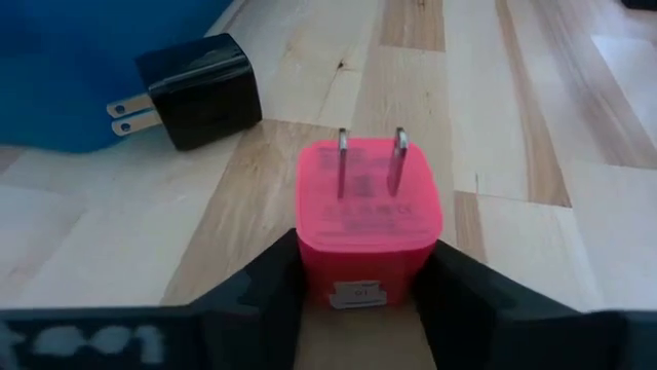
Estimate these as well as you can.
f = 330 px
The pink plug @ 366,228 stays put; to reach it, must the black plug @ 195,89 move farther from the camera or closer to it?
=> closer
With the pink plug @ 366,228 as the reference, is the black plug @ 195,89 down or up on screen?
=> up
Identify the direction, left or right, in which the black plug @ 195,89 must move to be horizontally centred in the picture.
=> right
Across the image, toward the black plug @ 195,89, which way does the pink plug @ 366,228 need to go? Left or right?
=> left
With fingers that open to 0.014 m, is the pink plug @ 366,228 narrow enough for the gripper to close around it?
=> no
